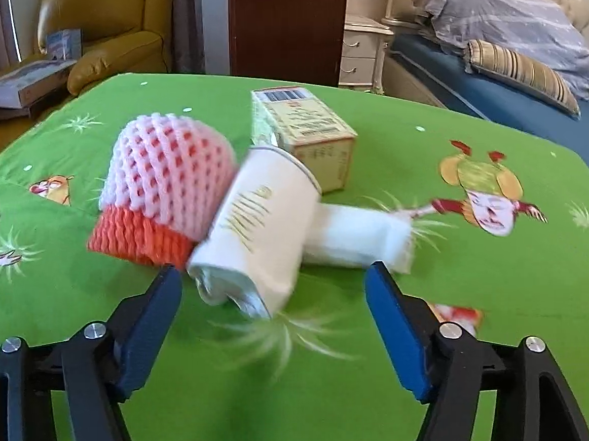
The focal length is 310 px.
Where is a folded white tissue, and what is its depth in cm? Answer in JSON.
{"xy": [354, 236], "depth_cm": 17.1}
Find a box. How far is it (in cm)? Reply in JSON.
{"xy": [303, 129], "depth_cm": 21.3}
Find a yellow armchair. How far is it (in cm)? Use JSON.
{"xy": [106, 18], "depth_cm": 119.6}
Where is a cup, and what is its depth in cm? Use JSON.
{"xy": [263, 226], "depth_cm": 14.9}
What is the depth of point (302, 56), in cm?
69.4
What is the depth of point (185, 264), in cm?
16.4
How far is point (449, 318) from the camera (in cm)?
15.1
